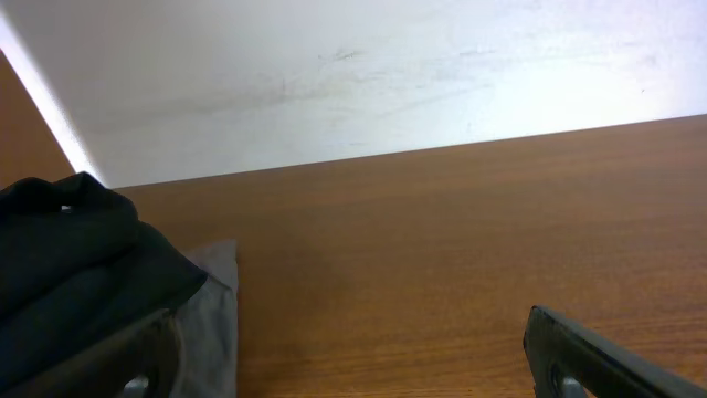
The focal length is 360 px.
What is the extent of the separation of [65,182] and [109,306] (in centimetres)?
15.0

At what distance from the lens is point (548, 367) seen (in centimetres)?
8.5

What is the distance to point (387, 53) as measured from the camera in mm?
541

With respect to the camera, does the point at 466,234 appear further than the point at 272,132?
No

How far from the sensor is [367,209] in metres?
0.47

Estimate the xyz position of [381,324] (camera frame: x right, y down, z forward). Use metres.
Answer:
(0.022, 0.107, 0.306)

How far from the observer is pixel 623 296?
292mm

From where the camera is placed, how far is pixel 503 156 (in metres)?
0.54

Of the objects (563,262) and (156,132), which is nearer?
(563,262)

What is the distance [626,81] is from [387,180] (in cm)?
40.1

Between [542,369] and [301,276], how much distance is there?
30.6 centimetres

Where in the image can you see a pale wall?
(354, 76)

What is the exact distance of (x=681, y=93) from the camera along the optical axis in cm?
55.1

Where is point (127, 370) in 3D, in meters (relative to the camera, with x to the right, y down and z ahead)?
(-0.048, 0.036, 0.074)

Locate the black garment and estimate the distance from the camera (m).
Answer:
(66, 254), 0.206 m

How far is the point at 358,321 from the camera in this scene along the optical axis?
31.2 cm

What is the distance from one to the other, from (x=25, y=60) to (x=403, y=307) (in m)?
0.69

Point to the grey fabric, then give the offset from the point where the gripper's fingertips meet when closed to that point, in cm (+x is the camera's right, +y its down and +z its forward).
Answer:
[215, 315], offset (-12.7, 7.3, 23.2)

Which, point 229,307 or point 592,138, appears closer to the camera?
point 229,307

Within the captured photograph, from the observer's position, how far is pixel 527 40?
0.52m
